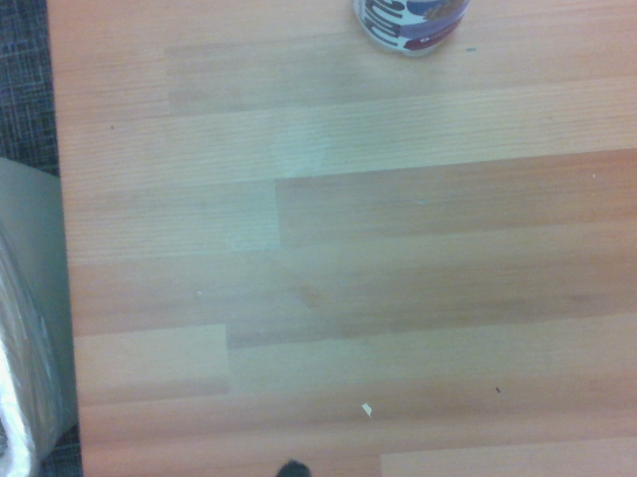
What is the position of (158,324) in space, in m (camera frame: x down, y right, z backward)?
(0.049, -0.090, -0.406)

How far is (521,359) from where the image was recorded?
39.9 centimetres

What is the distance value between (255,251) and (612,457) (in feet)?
0.758

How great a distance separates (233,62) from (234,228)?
9.6 centimetres

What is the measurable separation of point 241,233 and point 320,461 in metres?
0.136

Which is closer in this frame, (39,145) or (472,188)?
(472,188)

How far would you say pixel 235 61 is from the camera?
41.0cm

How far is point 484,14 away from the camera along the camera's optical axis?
1.328 ft

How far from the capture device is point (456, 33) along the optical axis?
40.5cm

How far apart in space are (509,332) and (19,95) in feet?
3.540

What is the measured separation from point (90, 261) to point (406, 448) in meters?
0.208

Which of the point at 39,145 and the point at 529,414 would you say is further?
the point at 39,145

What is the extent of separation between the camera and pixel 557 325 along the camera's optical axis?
0.399 metres

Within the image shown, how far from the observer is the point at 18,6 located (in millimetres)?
1236

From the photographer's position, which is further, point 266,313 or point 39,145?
point 39,145

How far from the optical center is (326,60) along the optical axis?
0.408 meters

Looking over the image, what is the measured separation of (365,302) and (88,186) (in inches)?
6.75

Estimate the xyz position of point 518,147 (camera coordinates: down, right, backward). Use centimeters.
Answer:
(-5.2, 11.4, -40.3)

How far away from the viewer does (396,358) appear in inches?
15.82

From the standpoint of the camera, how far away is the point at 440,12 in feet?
1.104

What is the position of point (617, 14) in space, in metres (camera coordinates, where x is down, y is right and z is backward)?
(-0.128, 0.171, -0.402)
